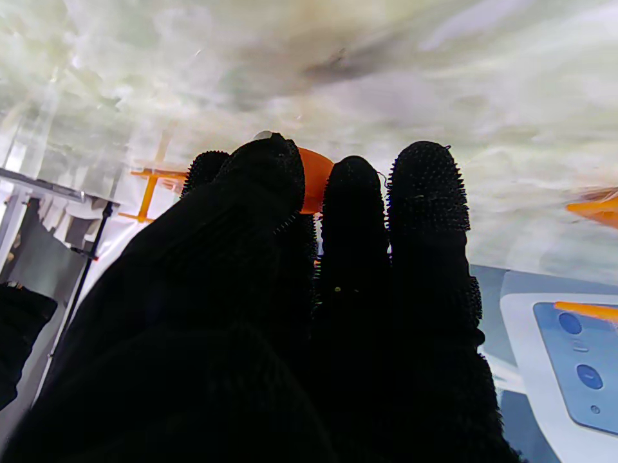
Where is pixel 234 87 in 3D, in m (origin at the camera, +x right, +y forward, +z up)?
(-0.033, 0.148, 0.062)

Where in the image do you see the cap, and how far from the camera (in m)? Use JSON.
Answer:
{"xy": [316, 177], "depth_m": 0.129}

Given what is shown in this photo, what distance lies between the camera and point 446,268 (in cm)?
10.2

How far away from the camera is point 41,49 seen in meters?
0.147

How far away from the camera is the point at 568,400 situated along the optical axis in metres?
0.525

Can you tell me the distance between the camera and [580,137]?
0.427 feet

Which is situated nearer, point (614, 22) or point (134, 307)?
point (134, 307)

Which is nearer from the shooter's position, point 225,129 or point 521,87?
point 521,87

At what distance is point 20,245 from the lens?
7.310 ft

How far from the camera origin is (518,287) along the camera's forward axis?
23.73 inches

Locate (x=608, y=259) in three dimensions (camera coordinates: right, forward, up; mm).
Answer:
(201, 264, -19)

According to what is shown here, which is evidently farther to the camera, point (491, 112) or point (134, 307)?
point (491, 112)

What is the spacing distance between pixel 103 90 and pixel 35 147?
0.280 metres

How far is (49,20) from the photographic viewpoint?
124 millimetres

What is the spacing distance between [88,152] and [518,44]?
1.194 feet

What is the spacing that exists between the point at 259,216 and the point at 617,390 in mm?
628

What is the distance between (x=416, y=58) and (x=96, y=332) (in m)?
0.110

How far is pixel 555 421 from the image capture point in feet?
1.717
